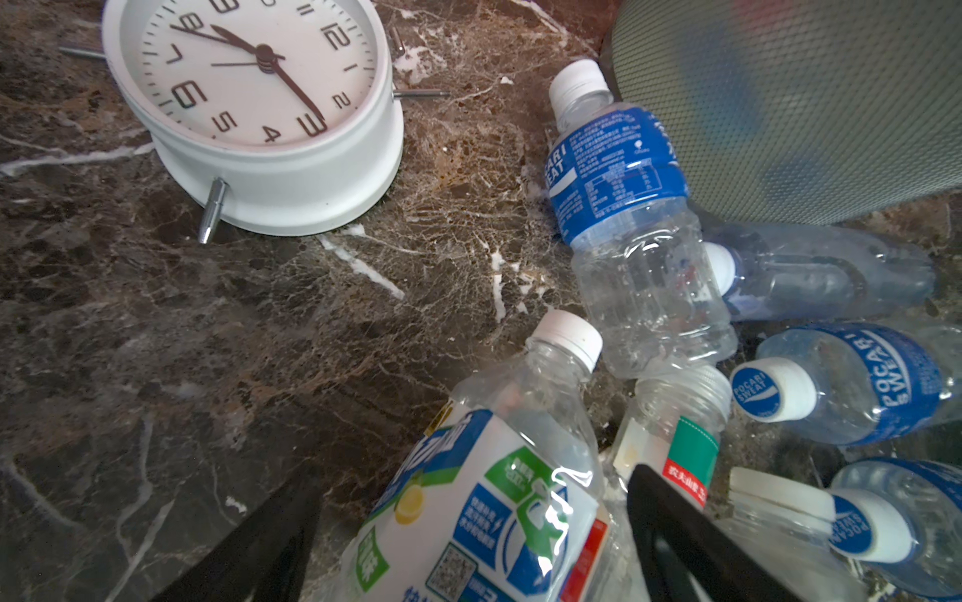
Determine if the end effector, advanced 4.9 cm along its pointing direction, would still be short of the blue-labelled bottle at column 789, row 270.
Yes.
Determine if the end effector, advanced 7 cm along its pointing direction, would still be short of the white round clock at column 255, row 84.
Yes.
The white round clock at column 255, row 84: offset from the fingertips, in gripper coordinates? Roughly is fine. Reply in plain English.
Measured from the fingertips in the tool frame, the white round clock at column 255, row 84 lies 9 cm to the left, 10 cm up and 10 cm forward.
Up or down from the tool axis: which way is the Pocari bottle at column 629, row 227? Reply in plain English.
In the gripper's frame, the vertical direction toward the Pocari bottle at column 629, row 227 is up.
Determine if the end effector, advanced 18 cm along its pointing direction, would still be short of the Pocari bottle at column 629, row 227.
No.
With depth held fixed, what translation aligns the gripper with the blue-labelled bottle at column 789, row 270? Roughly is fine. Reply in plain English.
The offset is 18 cm to the right and 1 cm up.
